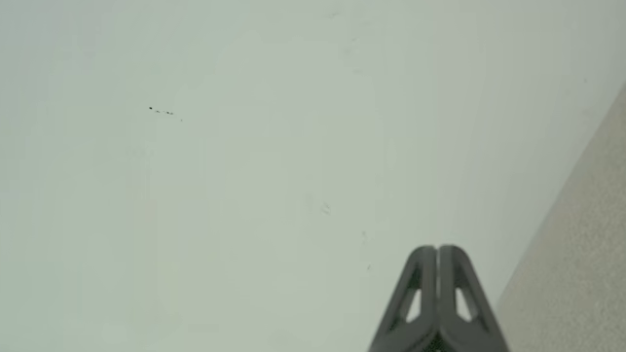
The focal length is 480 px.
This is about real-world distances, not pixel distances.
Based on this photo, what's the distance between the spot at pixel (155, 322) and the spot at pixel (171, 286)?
0.125 m.
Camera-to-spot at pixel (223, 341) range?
0.998 m.
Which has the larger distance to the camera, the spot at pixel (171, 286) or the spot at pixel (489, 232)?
The spot at pixel (171, 286).
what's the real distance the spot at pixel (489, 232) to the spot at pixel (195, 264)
0.518 m.
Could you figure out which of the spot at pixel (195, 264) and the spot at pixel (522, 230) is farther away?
The spot at pixel (195, 264).
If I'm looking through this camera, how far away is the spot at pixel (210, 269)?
0.896 m.
